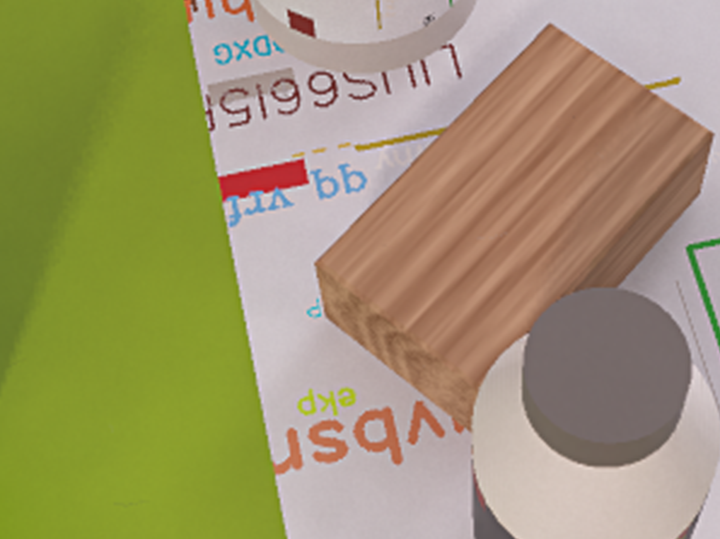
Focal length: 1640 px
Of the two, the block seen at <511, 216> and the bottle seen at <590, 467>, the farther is the block.
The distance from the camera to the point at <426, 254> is 38.7 centimeters.
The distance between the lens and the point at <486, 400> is 31.9 centimeters.
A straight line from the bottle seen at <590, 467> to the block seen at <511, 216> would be 10.5 centimeters long.
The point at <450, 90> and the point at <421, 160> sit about 5.3 centimeters from each other.
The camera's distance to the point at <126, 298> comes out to 42.5 centimeters.
